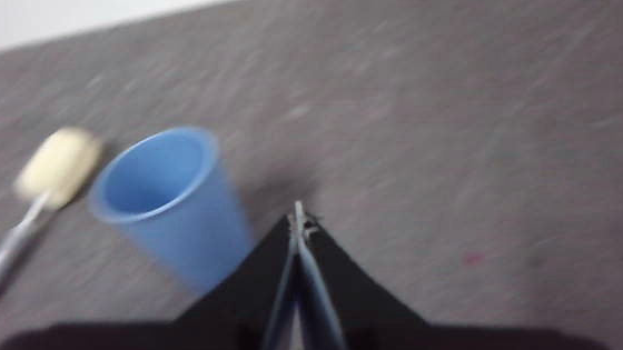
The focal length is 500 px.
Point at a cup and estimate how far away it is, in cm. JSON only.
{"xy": [164, 192], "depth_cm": 36.9}
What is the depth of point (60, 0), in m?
0.848
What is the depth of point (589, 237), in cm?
30.9
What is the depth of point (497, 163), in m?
0.374
